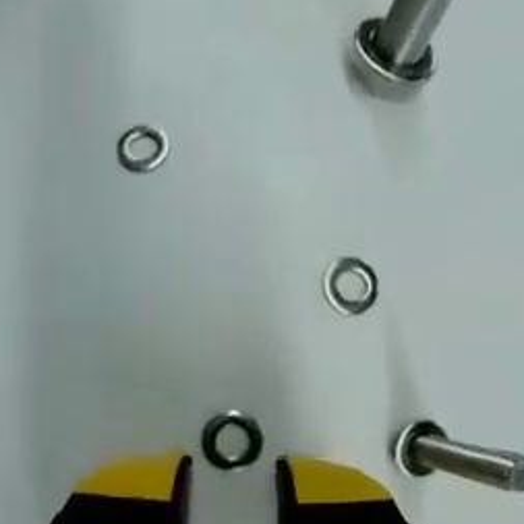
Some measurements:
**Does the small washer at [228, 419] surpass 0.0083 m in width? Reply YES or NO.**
YES

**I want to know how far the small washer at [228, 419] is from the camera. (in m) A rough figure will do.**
0.13 m

